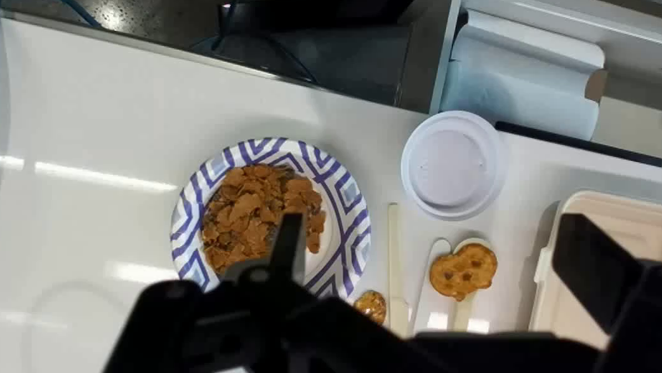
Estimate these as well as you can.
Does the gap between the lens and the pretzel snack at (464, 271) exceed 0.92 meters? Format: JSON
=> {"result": false}
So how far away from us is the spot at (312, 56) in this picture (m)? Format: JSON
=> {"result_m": 1.021}
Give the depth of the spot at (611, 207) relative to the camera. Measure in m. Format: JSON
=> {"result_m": 0.411}
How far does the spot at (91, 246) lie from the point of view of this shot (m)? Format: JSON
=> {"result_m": 0.375}
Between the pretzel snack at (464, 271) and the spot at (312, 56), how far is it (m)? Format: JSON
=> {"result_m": 0.730}
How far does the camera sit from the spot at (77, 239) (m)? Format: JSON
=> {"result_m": 0.374}
